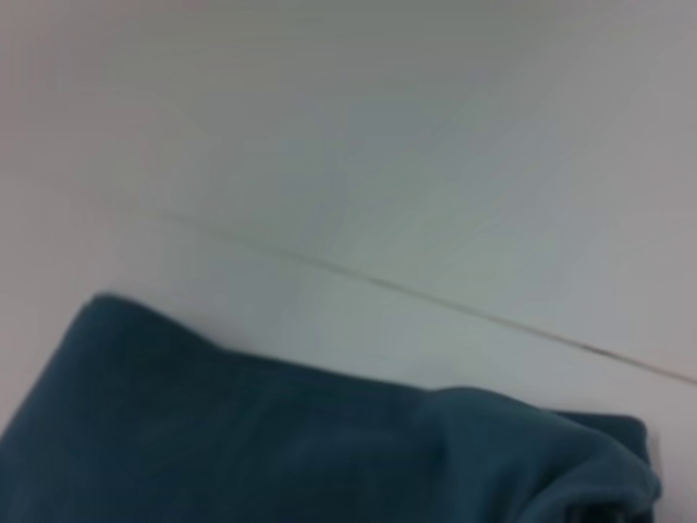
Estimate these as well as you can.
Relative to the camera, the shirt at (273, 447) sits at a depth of 28.0 centimeters.
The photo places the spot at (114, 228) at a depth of 37.6 centimeters.
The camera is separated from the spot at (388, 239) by 36.8 centimeters.
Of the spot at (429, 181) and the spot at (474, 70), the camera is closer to the spot at (429, 181).
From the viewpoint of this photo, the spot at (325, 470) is 27.1 centimeters away.
